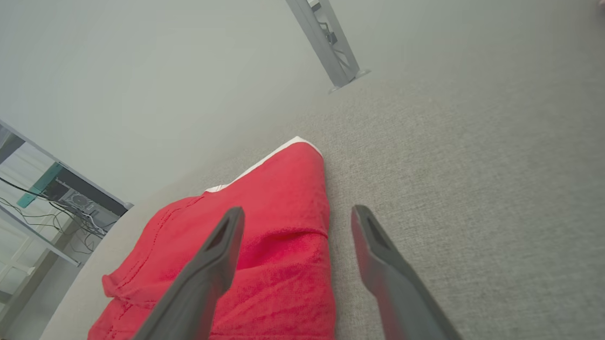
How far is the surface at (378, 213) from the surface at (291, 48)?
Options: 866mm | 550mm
550mm

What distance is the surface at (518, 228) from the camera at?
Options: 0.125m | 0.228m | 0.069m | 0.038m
0.125m

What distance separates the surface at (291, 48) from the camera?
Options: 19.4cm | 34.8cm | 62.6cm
62.6cm

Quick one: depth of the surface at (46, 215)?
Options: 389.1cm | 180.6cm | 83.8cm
180.6cm

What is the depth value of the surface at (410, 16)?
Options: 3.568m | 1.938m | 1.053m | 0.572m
0.572m

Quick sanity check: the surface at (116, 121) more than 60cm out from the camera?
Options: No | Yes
Yes

